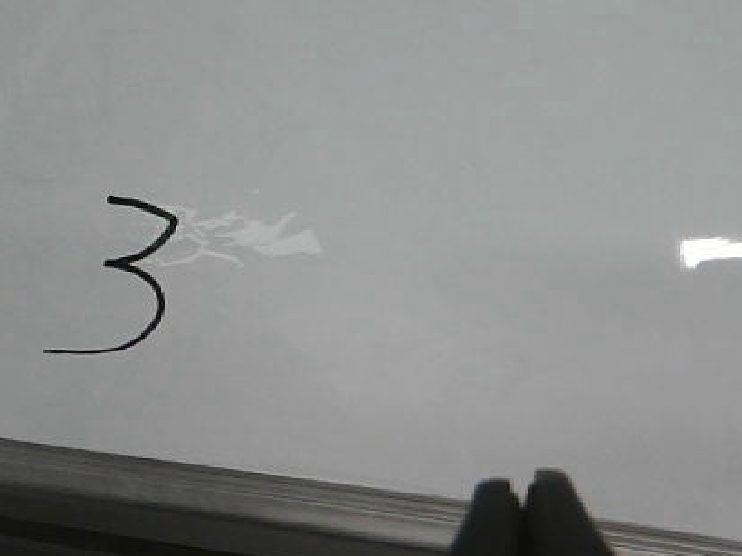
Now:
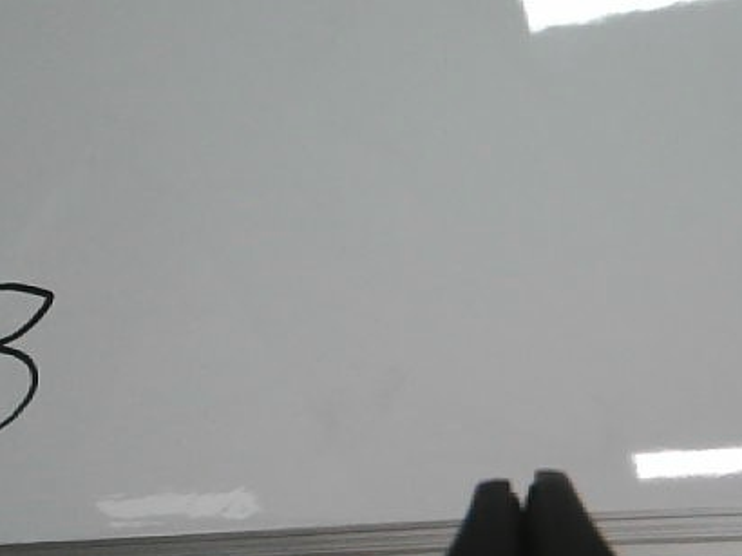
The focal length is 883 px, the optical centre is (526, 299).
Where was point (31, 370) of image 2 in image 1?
[157, 294]
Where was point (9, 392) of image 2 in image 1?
[137, 312]
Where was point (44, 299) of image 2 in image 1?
[168, 223]
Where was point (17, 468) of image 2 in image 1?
[146, 387]
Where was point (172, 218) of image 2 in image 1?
[298, 159]
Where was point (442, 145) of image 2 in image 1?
[591, 128]
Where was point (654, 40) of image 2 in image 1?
out of view
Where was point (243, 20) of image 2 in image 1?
out of view
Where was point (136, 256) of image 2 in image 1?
[260, 194]
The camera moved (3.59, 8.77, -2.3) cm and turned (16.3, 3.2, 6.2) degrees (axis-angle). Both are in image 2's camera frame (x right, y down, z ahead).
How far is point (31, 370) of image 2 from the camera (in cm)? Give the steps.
In image 1: (157, 294)
Lens distortion: small
With the camera's turn undone = (157, 294) rotated by (-16.3, -3.2, -6.2) degrees = (94, 601)
Disparity in y = 601 - 370 = 231 px
Pixels from centre = 601 - 299 = 302 px
Depth = (focal length * move down - pixels from centre * move ahead) / disparity = (883 * 8.77 - 302 * (-2.3)) / 231 = (7743.91 - (-694.6)) / 231 = 8438.51 / 231 = 36.5 cm
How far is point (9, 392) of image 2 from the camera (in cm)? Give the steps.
In image 1: (137, 312)
Lens distortion: small
With the camera's turn undone = (137, 312) rotated by (-16.3, -3.2, -6.2) degrees = (71, 625)
Disparity in y = 625 - 392 = 233 px
Pixels from centre = 625 - 299 = 326 px
Depth = (focal length * move down - pixels from centre * move ahead) / disparity = (883 * 8.77 - 326 * (-2.3)) / 233 = (7743.91 - (-749.8)) / 233 = 8493.71 / 233 = 36.5 cm
